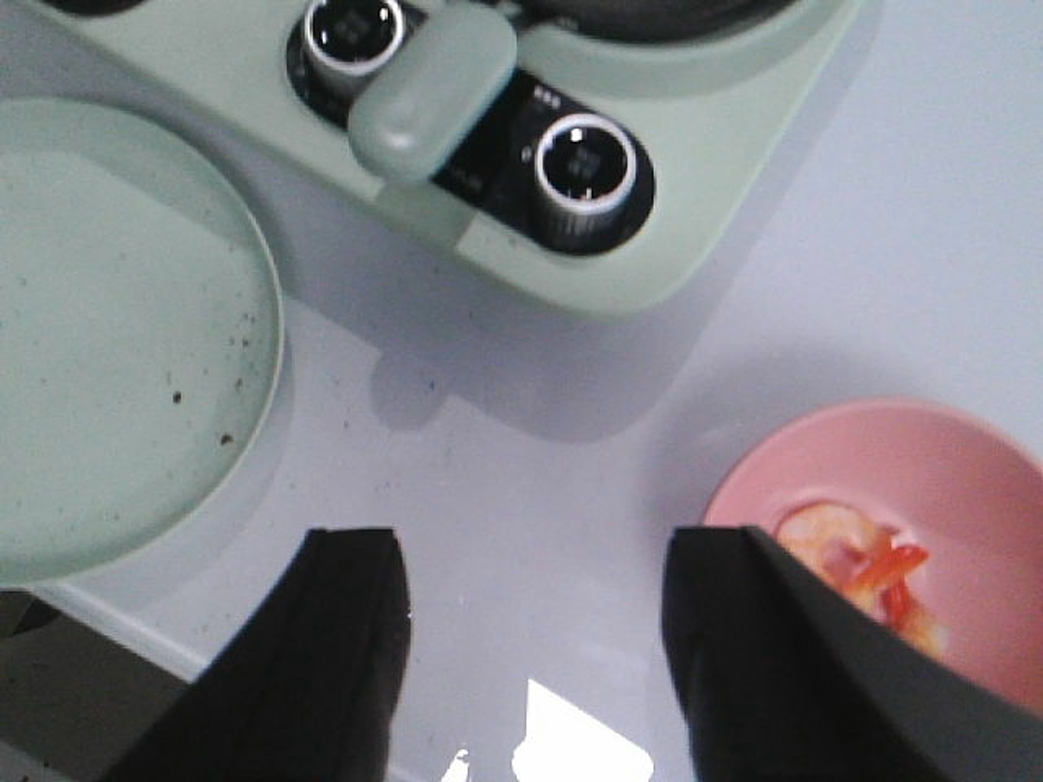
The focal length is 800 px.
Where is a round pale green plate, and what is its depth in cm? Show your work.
Pixel: (142, 308)
Opposite edges: (141, 119), (141, 546)
Apparent size = 546 - 119 = 427 px
Physical size: about 15.8 cm
Distance = focal length * physical size / apparent size = 800 * 15.8 / 427 = 29.6 cm
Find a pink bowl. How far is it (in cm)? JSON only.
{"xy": [918, 465], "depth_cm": 28.4}
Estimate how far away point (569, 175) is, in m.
0.248
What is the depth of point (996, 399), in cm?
32.0
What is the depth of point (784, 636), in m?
0.087
